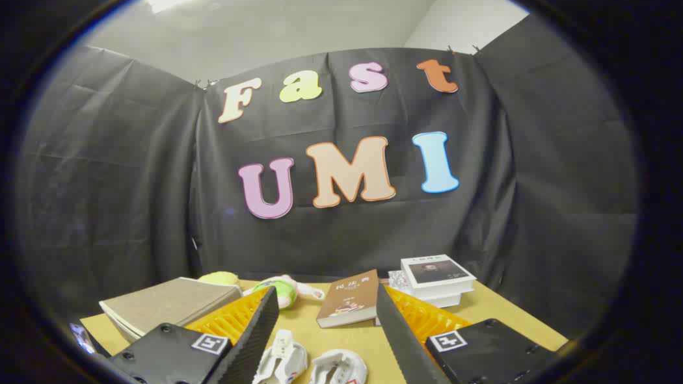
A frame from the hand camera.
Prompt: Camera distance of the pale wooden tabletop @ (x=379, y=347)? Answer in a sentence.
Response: The distance from the camera to the pale wooden tabletop @ (x=379, y=347) is 33.5 cm.

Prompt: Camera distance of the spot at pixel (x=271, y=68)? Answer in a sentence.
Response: The distance from the camera to the spot at pixel (x=271, y=68) is 111.4 cm.

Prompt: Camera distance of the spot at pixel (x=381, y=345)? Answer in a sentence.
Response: The distance from the camera to the spot at pixel (x=381, y=345) is 34.2 cm.

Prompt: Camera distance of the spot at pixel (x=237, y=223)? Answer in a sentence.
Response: The distance from the camera to the spot at pixel (x=237, y=223) is 99.7 cm.

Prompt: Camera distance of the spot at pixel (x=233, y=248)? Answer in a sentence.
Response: The distance from the camera to the spot at pixel (x=233, y=248) is 98.2 cm.

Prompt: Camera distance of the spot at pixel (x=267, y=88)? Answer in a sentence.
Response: The distance from the camera to the spot at pixel (x=267, y=88) is 108.9 cm.

